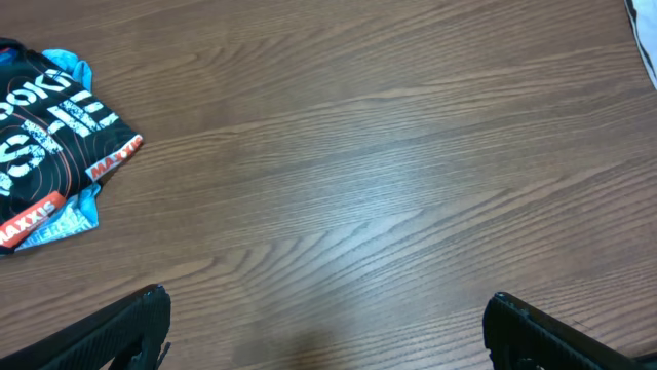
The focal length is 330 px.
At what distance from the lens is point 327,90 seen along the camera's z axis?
1.449 ft

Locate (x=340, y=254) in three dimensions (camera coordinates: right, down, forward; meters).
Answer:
(0.012, 0.079, 0.384)

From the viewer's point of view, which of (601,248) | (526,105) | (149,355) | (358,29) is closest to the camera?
(149,355)

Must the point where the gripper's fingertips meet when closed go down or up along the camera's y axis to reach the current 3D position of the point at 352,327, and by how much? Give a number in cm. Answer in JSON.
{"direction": "down", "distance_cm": 12.0}

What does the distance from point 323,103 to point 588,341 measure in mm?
401

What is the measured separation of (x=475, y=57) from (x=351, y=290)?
350mm

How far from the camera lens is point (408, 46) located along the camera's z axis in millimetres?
459

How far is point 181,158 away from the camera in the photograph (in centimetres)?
41.8

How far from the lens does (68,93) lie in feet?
1.29

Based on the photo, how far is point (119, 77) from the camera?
45.2 centimetres

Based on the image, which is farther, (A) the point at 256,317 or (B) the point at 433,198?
(B) the point at 433,198

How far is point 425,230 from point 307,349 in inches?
7.36

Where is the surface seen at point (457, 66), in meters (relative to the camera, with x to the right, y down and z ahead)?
(0.173, -0.162, 0.449)

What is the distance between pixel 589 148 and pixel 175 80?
0.55 metres

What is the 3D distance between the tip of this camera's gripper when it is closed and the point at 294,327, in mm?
297

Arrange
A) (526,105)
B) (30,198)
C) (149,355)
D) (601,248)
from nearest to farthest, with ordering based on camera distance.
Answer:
(149,355), (30,198), (601,248), (526,105)

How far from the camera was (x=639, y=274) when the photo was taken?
37.3cm

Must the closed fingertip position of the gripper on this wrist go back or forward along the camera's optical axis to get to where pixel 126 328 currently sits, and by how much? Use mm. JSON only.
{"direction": "back", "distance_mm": 20}

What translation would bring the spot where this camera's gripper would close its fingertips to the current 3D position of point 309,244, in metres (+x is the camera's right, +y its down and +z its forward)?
(-0.022, 0.034, 0.293)

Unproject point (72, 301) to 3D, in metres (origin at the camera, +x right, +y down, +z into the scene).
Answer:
(-0.291, 0.131, 0.374)

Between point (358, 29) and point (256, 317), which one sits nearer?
point (256, 317)

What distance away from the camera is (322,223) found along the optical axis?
394 millimetres

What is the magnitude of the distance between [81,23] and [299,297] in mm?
497

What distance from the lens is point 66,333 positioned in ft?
0.21

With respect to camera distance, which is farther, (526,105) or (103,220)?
(526,105)

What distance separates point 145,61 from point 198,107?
0.11 metres

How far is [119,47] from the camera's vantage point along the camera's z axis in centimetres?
46.5
